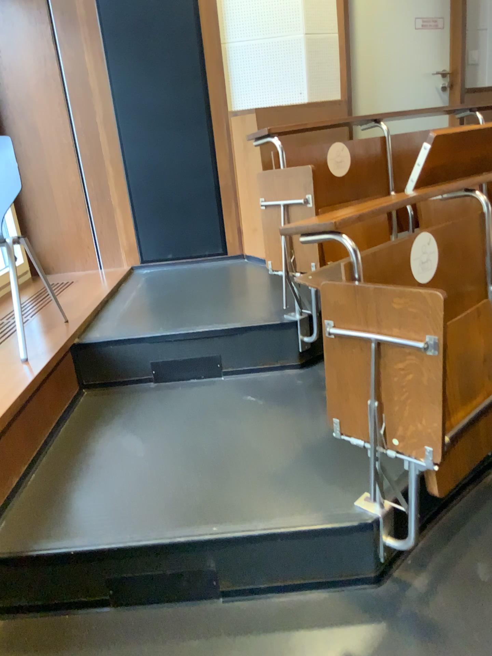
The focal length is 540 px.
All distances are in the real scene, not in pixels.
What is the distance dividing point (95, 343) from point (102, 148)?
1498 mm

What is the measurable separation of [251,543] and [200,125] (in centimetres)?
256

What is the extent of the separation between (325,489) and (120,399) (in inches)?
40.5

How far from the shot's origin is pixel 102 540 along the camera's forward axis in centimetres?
145

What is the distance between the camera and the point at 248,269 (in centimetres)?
320

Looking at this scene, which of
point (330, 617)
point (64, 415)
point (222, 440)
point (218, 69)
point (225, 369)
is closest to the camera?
point (330, 617)

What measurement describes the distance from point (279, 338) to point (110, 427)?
79 centimetres

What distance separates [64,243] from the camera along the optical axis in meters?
3.48

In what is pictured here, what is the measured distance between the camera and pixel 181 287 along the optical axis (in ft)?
9.74

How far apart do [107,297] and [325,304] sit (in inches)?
73.4

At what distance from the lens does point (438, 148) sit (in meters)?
1.73

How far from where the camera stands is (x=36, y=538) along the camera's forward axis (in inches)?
58.5

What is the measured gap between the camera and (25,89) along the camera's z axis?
3176mm

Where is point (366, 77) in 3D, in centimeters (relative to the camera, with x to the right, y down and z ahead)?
(78, -157, 349)

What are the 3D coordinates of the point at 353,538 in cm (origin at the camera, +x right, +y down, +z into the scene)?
(29, 58, 146)

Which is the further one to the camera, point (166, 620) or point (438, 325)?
point (166, 620)

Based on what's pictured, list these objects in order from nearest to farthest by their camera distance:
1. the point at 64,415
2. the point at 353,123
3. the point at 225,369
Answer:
the point at 64,415, the point at 225,369, the point at 353,123

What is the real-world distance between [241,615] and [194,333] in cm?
118

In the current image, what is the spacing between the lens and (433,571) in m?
1.50

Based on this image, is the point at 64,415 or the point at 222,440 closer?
the point at 222,440

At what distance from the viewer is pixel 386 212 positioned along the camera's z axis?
7.02 ft

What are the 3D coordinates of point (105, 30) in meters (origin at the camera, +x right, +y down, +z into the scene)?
(-0.79, -1.64, 3.08)
